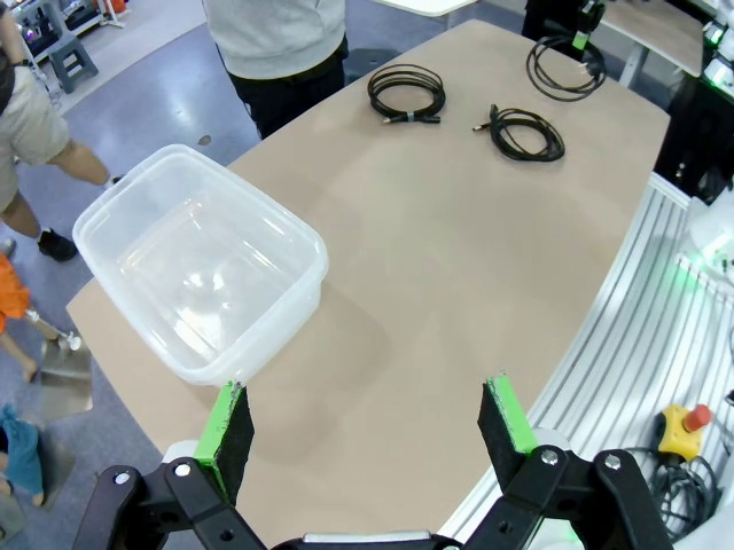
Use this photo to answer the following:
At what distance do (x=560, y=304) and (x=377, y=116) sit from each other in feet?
1.519

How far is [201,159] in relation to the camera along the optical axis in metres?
0.518

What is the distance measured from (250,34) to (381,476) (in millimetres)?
818

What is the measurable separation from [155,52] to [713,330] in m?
3.797

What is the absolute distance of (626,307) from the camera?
68.0cm

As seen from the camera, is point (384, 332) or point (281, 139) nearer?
point (384, 332)

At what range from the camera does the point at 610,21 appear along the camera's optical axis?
117.4cm

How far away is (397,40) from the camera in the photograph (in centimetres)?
246.5

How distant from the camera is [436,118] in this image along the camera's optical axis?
70.9 cm

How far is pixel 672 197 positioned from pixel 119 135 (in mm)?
2758

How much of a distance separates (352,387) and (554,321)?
0.277 m

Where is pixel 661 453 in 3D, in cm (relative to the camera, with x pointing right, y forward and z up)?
(49.0, 52.7, -28.5)

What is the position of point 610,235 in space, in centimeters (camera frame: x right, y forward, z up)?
(39.0, 58.4, 7.5)

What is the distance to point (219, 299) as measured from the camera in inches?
20.89

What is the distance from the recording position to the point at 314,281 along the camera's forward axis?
1.411ft

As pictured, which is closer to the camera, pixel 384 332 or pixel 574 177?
pixel 384 332

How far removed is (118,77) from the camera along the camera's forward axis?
2.588 m

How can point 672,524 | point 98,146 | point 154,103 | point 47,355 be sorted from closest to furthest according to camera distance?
point 672,524 < point 47,355 < point 98,146 < point 154,103

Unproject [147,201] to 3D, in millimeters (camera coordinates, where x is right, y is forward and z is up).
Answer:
(-325, 549, 120)

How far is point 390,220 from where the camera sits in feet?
1.968

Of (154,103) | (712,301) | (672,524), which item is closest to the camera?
(672,524)

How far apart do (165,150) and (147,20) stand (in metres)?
4.056

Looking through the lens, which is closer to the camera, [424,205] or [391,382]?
[391,382]
